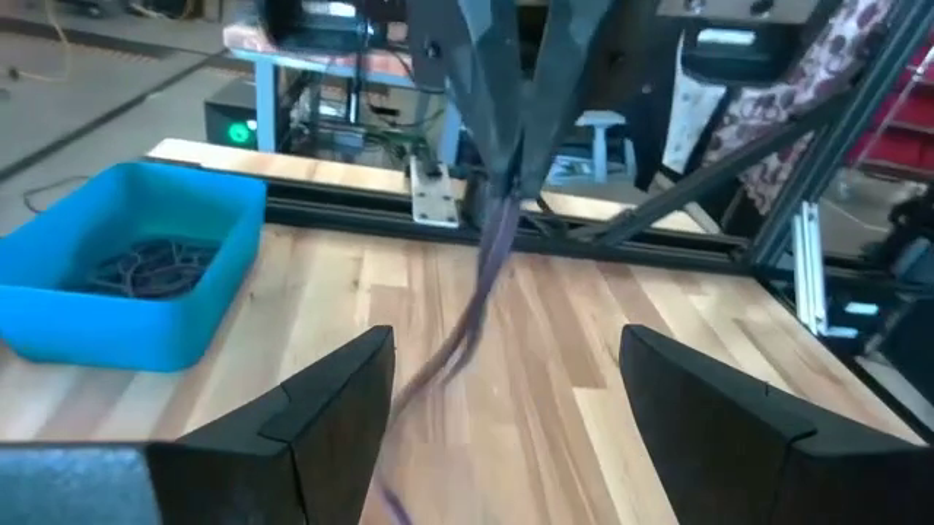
What's the left-right separation from the fingertips to the blue basket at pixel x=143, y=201? Give it in centimetres. Return JSON. Count right as positive.
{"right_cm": -30.7}
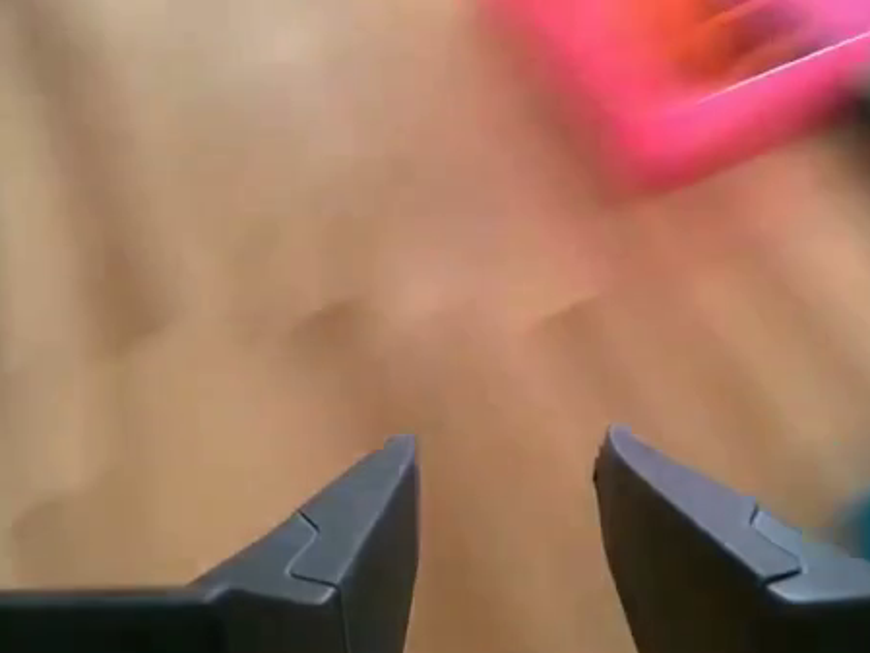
What's the left-right separation from the fingertips to the pink basket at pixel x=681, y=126? Give it in centimetres. Return JSON. Count right as positive.
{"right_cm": 7.3}
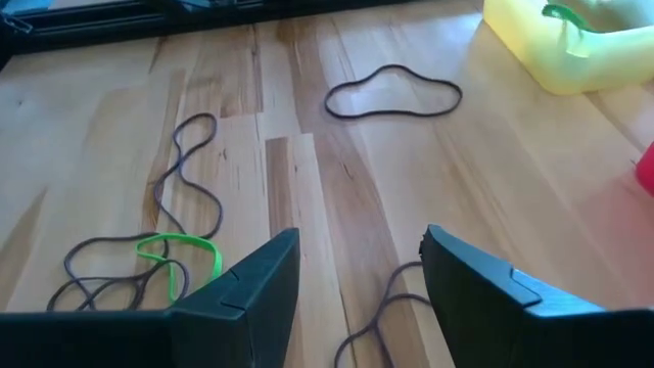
What's the left-right separation from the fingertips to the yellow basket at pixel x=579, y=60? Give it in centimetres. Return JSON. Count right as positive.
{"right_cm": 20.2}
